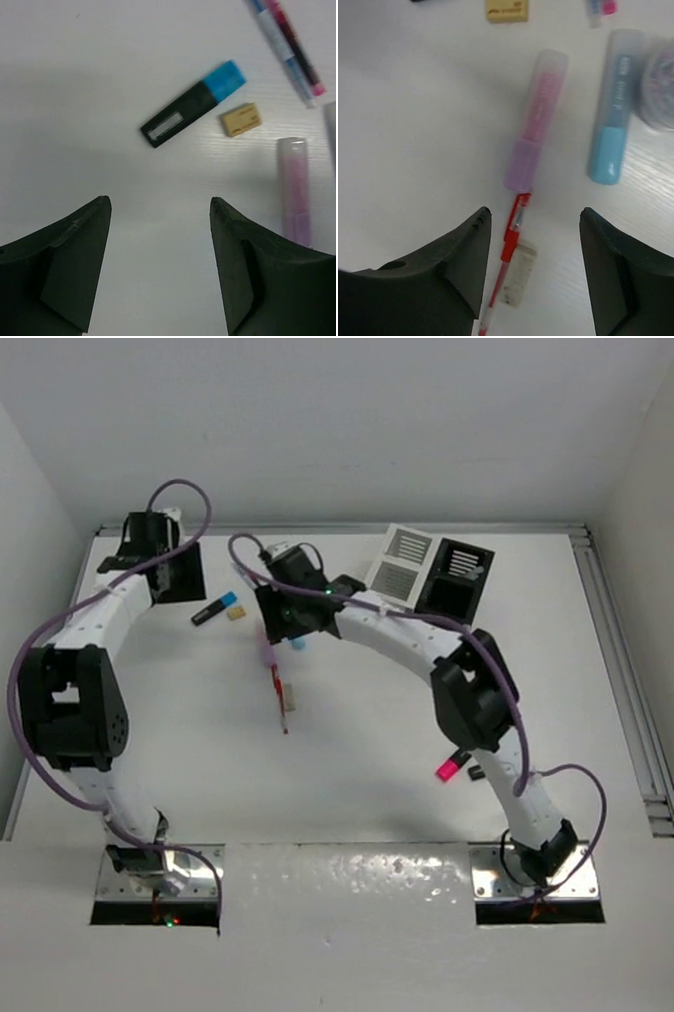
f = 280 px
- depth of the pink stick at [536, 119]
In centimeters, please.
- approx. 22.2 cm
